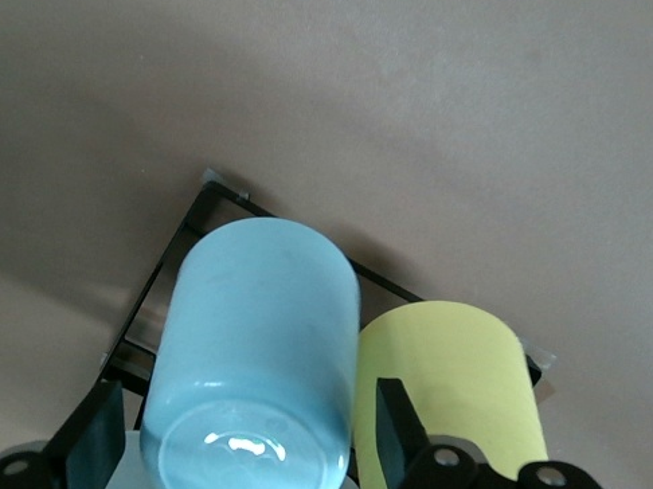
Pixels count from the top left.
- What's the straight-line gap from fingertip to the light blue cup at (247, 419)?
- The light blue cup at (247, 419) is 0.023 meters away.
